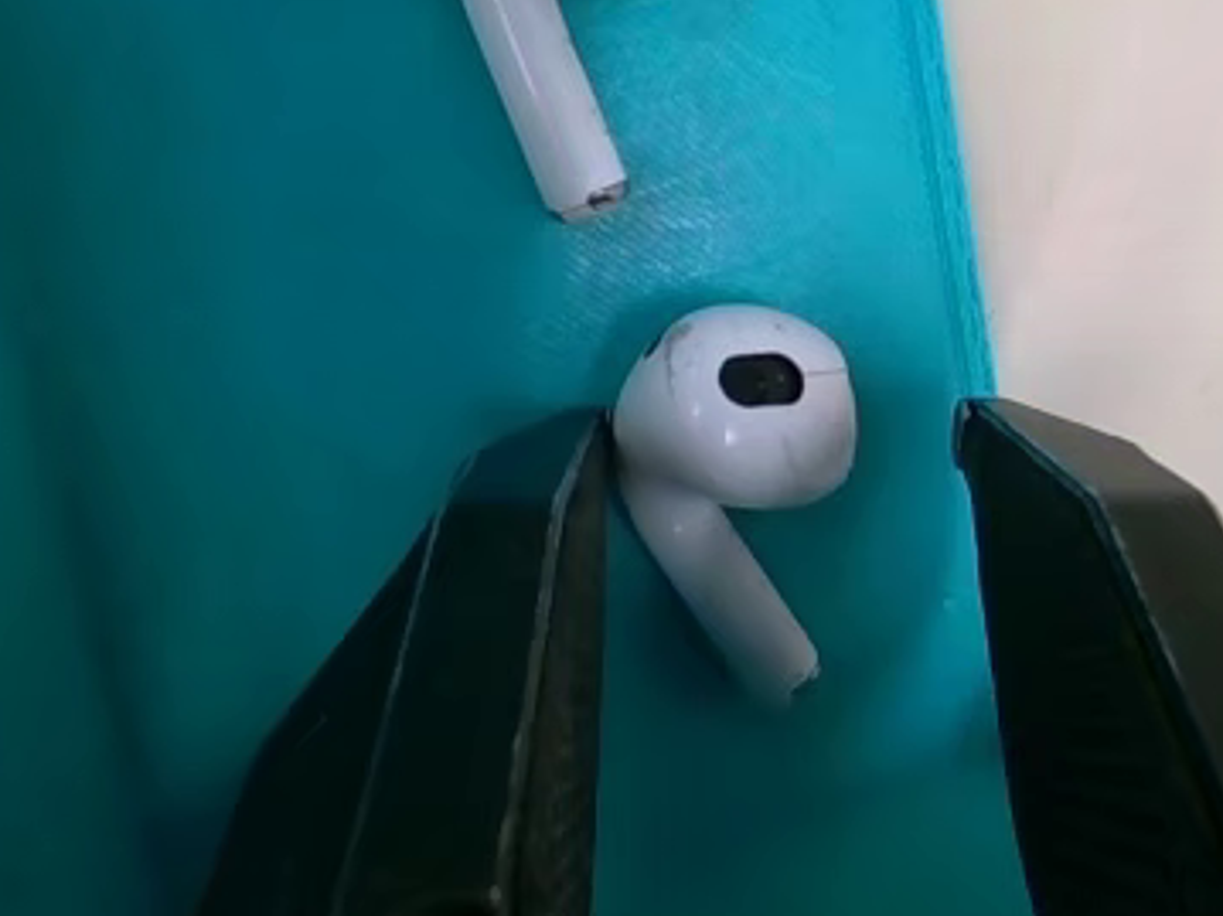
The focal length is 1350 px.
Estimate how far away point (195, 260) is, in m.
0.099
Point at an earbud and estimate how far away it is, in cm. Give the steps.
Pixel: (734, 434)
Endpoints: (702, 631), (754, 304)
Apparent size = sqrt((754 - 702)^2 + (631 - 304)^2) = 331 px
Actual size: about 2.5 cm
Depth = focal length * actual size / apparent size = 1350 * 2.5 / 331 = 10.2 cm
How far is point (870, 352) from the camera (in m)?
0.112
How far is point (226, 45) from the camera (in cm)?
9.9
